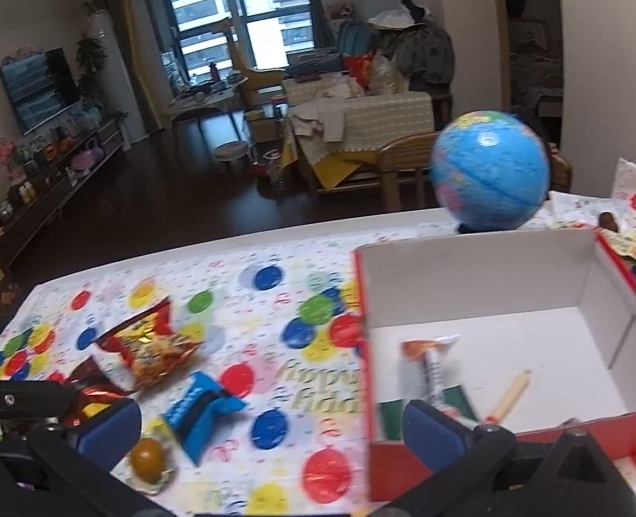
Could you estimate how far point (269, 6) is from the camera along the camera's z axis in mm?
4080

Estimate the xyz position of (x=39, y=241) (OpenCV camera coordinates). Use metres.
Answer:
(-2.128, -0.196, 2.592)

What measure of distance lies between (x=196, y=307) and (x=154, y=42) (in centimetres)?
480.8

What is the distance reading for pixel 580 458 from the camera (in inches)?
2.73

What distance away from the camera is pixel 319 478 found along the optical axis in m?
0.310

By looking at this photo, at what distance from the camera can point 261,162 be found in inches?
102.82

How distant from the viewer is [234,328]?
1.577ft

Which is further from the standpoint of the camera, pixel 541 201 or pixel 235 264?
pixel 235 264

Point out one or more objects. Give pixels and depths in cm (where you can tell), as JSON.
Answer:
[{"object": "red box", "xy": [630, 417]}, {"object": "blue packet", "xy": [198, 411], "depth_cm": 33.9}, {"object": "blue globe", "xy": [489, 177], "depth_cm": 37.3}, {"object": "thin beige stick", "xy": [507, 398], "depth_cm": 34.1}]

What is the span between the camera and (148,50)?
4.084 metres

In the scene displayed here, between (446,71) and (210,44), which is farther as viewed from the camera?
(210,44)

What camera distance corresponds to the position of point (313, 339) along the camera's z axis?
0.448 meters

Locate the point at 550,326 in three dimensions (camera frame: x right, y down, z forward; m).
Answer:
(0.270, 0.068, 0.407)

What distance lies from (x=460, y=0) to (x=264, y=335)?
1984mm

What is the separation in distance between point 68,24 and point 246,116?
2.438 metres

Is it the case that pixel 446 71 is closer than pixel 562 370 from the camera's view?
No

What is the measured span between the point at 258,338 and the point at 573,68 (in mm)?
1101

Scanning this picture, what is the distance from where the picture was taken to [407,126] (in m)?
1.906
